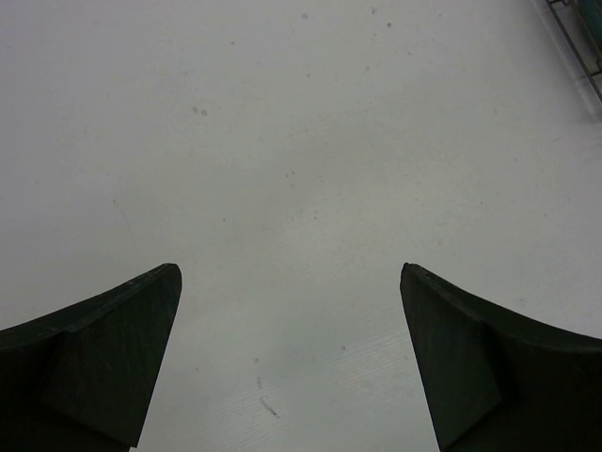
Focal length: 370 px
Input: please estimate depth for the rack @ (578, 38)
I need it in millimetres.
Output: ~473 mm
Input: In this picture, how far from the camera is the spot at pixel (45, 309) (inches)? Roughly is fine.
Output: ~15 in
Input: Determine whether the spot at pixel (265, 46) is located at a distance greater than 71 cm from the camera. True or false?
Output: false
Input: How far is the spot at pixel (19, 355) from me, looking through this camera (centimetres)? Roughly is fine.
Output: ~7 cm
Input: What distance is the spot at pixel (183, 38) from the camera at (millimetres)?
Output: ~446 mm
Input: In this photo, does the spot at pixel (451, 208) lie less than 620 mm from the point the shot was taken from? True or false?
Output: true
